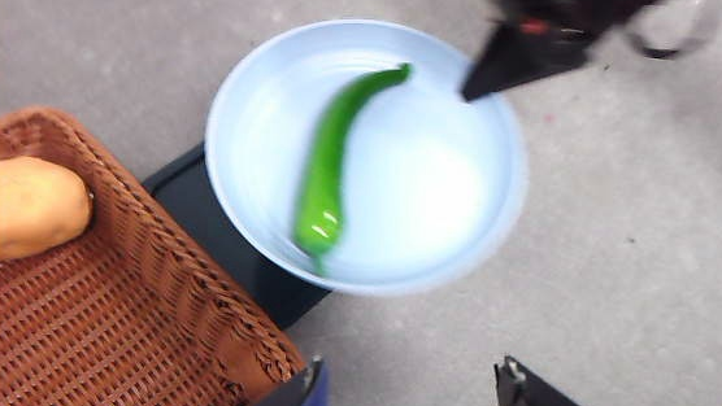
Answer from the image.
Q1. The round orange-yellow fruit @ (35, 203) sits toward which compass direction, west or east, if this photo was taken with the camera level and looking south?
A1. east

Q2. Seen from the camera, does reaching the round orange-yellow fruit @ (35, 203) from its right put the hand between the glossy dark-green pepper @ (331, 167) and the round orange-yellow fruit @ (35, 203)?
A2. yes

